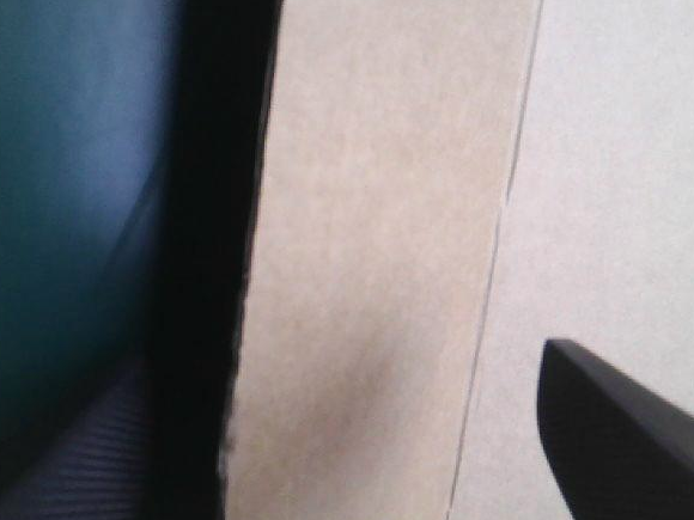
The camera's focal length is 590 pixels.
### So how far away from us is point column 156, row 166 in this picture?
11.9 cm.

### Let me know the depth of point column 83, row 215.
11.5 cm.

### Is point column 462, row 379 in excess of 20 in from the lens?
No.

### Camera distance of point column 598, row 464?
9.8 cm.

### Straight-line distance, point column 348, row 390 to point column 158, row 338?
4.2 cm.

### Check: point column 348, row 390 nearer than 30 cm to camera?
Yes.

